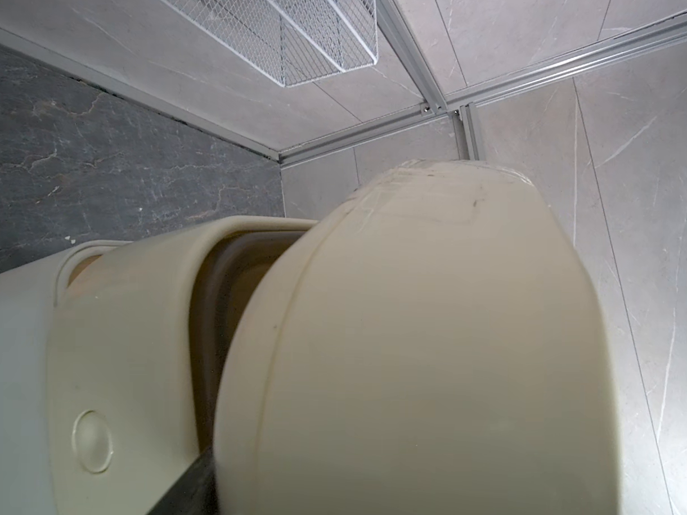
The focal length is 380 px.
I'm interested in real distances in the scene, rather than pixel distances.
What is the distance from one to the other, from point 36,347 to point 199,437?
0.252 feet

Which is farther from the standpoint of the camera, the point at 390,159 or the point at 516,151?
the point at 390,159

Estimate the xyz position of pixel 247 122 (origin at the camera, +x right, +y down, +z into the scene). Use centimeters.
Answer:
(-19.9, -27.2, 81.7)

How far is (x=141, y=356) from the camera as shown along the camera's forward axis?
0.116m

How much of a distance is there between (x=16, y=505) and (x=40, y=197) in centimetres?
44.5

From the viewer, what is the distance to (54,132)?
517 millimetres

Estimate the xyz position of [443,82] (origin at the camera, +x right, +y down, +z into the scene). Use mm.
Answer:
(208, -338, 746)

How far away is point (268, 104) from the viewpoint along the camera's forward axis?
2.469 ft

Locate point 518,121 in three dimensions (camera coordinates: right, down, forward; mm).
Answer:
(377, -274, 762)

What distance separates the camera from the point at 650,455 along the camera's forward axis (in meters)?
0.642

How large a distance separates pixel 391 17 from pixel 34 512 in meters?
0.591

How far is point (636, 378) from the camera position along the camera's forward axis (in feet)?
2.146

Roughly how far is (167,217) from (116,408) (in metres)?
0.584

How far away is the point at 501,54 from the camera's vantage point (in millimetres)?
668

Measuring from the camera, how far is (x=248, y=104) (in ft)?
2.462

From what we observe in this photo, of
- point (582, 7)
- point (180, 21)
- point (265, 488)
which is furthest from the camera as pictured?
point (582, 7)

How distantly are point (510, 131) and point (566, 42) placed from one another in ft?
0.590

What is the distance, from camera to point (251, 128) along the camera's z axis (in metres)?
0.842

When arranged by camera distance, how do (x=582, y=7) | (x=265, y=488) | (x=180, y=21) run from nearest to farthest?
(x=265, y=488)
(x=180, y=21)
(x=582, y=7)

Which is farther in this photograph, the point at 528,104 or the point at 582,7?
the point at 528,104

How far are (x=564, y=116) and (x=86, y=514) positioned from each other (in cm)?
86.8

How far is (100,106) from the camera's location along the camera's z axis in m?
0.575

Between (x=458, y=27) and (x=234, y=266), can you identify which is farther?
(x=458, y=27)
